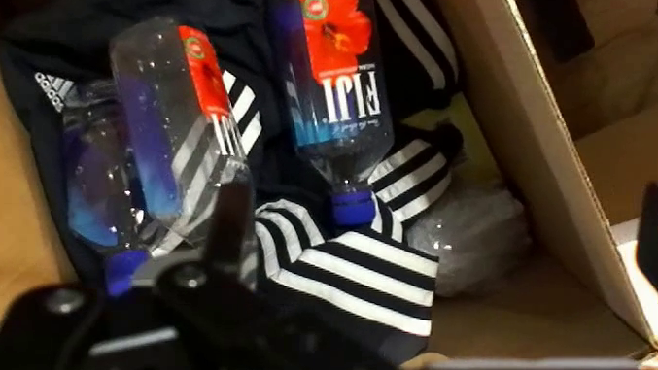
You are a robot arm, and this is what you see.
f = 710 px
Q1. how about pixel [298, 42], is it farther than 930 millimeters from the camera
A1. no

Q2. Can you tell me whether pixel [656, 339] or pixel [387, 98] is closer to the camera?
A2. pixel [656, 339]

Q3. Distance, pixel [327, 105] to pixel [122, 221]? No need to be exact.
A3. 158 millimeters

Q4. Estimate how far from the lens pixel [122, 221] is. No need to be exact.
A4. 481 millimeters

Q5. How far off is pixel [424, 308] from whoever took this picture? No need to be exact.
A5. 474 millimeters

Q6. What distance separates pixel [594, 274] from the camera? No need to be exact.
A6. 445 millimeters

